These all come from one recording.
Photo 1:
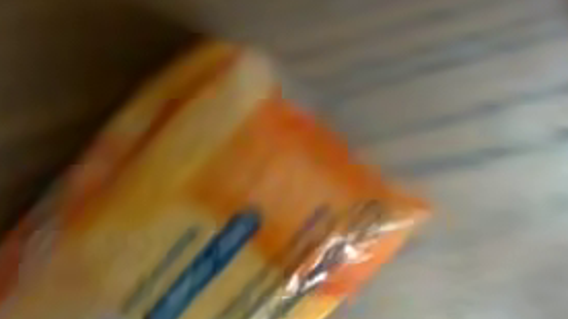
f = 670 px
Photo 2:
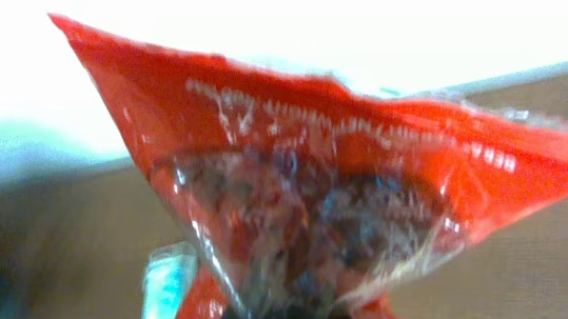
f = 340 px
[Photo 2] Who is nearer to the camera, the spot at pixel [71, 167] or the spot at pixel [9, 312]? It looks like the spot at pixel [9, 312] is nearer.
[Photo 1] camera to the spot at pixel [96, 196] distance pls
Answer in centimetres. 8.5 cm, roughly.
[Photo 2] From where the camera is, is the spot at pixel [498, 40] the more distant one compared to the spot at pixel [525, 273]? Yes.
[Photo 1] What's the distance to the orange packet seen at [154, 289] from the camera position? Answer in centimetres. About 7.5 cm from the camera.
